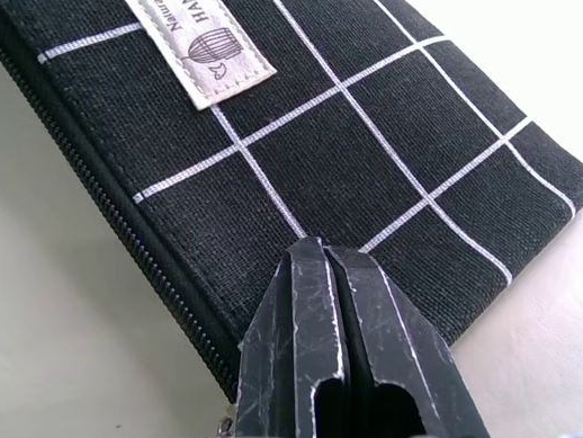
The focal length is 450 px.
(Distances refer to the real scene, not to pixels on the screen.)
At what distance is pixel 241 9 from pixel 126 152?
5.5 cm

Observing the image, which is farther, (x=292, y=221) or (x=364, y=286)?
(x=292, y=221)

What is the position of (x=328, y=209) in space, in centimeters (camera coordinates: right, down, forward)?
(0.9, -0.2, 10.9)

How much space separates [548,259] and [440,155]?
53 millimetres

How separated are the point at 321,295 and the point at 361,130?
0.063 m

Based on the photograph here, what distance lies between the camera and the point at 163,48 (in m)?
0.109

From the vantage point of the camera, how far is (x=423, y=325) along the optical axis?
0.069 meters

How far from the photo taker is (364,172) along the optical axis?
0.380 feet

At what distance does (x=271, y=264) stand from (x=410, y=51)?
0.084 meters

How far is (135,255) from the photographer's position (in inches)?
3.72

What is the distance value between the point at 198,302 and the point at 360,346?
4.0 cm

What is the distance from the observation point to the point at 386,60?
13.1 centimetres

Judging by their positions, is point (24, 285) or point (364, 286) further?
point (24, 285)

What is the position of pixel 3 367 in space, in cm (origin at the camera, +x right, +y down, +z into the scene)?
(-6.6, 3.4, 10.1)

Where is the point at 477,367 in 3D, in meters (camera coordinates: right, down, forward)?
(0.051, 0.040, 0.121)

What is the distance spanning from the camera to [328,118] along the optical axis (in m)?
0.118

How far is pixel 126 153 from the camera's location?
0.316ft

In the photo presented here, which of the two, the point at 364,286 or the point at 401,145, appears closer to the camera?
the point at 364,286

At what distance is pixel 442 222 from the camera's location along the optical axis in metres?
0.117

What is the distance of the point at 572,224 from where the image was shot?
0.489 ft

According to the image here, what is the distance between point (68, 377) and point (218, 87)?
7.8cm
